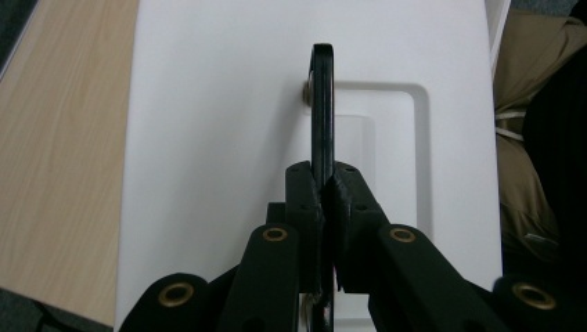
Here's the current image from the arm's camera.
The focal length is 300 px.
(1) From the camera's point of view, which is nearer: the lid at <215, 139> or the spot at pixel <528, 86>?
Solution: The lid at <215, 139>
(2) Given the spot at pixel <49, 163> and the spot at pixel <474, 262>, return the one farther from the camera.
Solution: The spot at pixel <49, 163>
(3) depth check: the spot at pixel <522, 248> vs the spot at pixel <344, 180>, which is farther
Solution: The spot at pixel <522, 248>
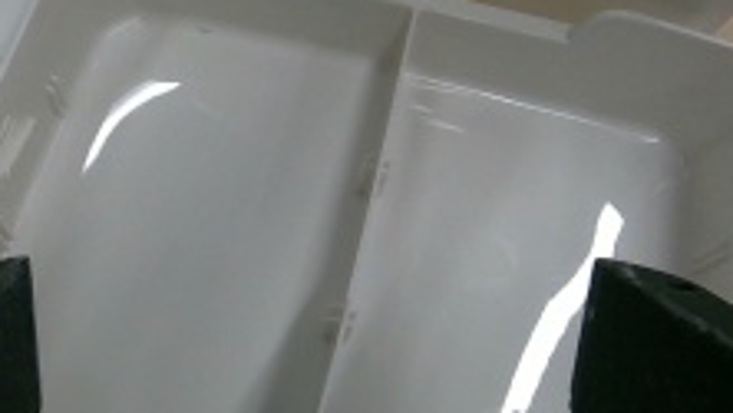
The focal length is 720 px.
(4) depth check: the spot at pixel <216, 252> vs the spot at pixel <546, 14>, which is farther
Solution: The spot at pixel <546, 14>
